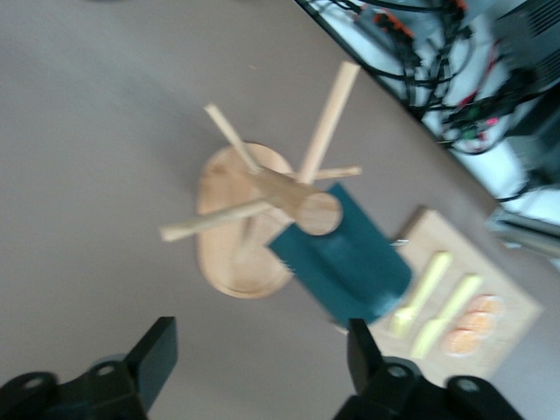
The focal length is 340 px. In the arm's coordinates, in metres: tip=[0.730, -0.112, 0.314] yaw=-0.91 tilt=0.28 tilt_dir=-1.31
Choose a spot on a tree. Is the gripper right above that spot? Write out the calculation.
Tree: pixel (317, 213)
Spot straight below the gripper: (216, 216)
Gap right in the picture ≈ 0.038 m
Gap up in the picture ≈ 0.057 m
Picture right, in the arm's axes = (cos(yaw), sin(yaw)) = (cos(-0.91), sin(-0.91)) = (0.614, -0.790)
Picture up, in the arm's axes = (-sin(yaw), cos(yaw)) = (0.790, 0.614)
Move = gap right · picture right + gap up · picture up = 0.038 · (0.614, -0.790) + 0.057 · (0.790, 0.614) = (0.068, 0.005) m
New position = tip + move = (0.730, -0.112) + (0.068, 0.005) = (0.798, -0.107) m
Distance to move = √(0.068² + 0.005²) = 0.068 m
Lined up (within 0.02 m)? 0.068 ≥ 0.02, so no
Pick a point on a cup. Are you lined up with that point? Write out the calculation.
Cup: pixel (351, 262)
Spot straight below the gripper: (216, 216)
Gap right in the picture ≈ 0.064 m
Gap up in the picture ≈ 0.022 m (measured in the arm's xy plane; from this camera angle, the point appears below the landing spot)
Picture right, in the arm's axes = (cos(yaw), sin(yaw)) = (cos(-0.91), sin(-0.91)) = (0.614, -0.790)
Picture up, in the arm's axes = (-sin(yaw), cos(yaw)) = (0.790, 0.614)
Move = gap right · picture right + gap up · picture up = 0.064 · (0.614, -0.790) + 0.022 · (0.790, 0.614) = (0.057, -0.037) m
New position = tip + move = (0.730, -0.112) + (0.057, -0.037) = (0.787, -0.149) m
Distance to move = √(0.057² + (-0.037)²) = 0.068 m
Lined up (within 0.02 m)? 0.068 ≥ 0.02, so no
